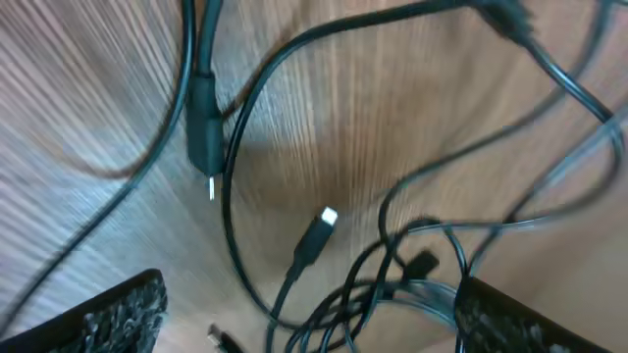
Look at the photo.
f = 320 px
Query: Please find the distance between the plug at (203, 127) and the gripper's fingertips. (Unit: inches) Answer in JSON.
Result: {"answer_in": 2.7}
